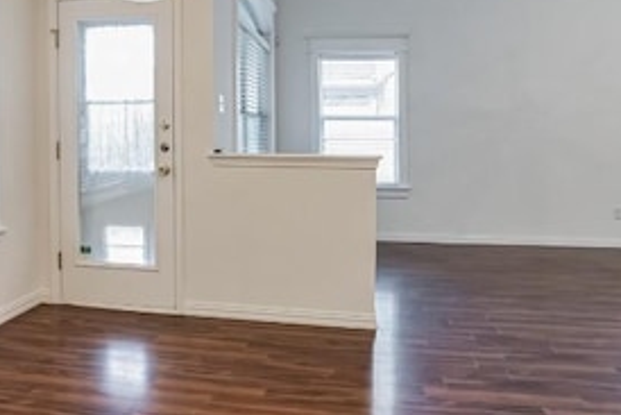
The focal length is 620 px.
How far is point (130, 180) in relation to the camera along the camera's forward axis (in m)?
3.95

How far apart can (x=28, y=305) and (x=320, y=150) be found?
11.9 ft

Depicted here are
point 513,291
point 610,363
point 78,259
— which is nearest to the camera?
point 610,363

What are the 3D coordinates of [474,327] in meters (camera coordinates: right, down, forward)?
(0.93, 0.67, 3.96)

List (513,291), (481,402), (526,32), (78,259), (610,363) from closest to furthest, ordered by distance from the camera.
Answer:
(481,402) < (610,363) < (78,259) < (513,291) < (526,32)

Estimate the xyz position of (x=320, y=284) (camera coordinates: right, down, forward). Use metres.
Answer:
(0.03, 0.44, 3.89)

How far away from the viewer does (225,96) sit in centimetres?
424

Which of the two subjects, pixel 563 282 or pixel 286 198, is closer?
pixel 286 198

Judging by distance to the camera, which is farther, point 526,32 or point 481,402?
point 526,32

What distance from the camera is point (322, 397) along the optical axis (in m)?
2.86

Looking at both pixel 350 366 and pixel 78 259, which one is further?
pixel 78 259

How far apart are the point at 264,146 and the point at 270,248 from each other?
244 cm

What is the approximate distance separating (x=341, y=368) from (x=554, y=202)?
4141 mm

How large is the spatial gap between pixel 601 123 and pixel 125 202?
15.7 feet

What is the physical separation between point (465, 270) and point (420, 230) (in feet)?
4.32

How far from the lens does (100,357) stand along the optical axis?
10.5 feet

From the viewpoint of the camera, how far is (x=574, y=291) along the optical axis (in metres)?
4.90

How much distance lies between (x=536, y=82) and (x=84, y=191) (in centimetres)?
460

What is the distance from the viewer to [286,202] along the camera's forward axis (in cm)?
383

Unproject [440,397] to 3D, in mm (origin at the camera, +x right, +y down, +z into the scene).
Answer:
(535, 797, 2929)

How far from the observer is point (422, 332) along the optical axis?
383 cm

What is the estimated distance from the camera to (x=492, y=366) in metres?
3.34

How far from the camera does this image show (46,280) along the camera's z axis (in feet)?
13.4
